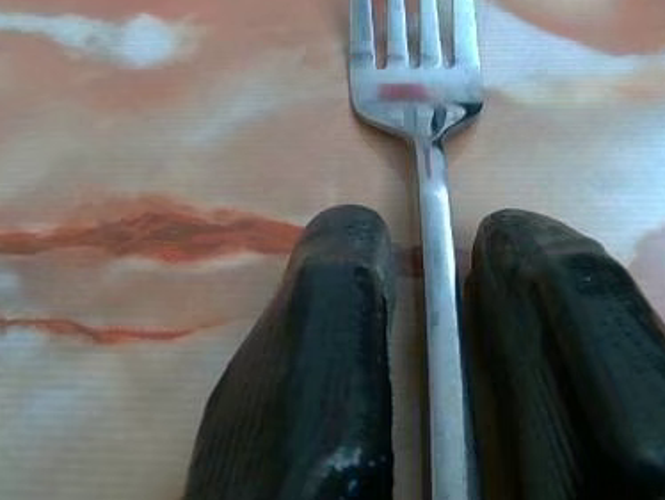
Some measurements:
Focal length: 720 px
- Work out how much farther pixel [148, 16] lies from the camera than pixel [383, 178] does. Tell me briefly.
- by 2.5 cm
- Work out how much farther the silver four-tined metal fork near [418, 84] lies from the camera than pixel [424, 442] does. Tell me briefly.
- by 4.3 cm
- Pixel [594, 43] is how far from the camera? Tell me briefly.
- That's 13.9 cm.
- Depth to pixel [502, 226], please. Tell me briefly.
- That's 9.4 cm.
